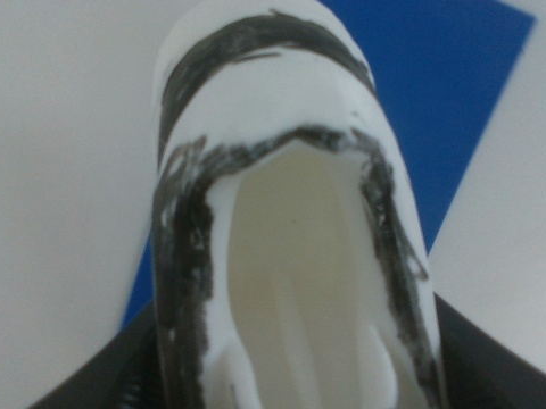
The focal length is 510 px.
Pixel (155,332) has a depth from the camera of 10.0 cm.
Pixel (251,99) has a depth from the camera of 8.5 cm.
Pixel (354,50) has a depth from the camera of 16.9 cm.
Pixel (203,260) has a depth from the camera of 7.9 cm.
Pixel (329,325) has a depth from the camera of 9.0 cm.
